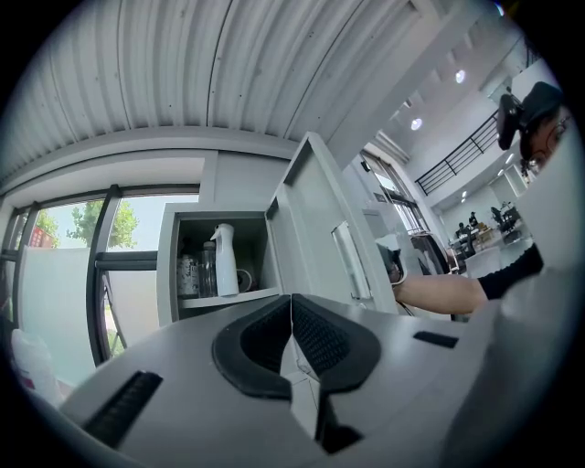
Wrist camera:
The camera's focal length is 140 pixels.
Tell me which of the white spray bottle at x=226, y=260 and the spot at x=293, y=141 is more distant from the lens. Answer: The spot at x=293, y=141 lies farther out.
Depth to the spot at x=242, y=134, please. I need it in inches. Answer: It's about 40.3 inches away.
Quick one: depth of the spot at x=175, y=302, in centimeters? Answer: The depth is 22.2 centimeters.
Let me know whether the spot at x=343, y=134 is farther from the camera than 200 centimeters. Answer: no
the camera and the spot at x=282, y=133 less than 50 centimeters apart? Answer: no
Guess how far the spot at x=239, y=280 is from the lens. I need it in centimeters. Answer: The spot at x=239, y=280 sits about 39.7 centimeters away.
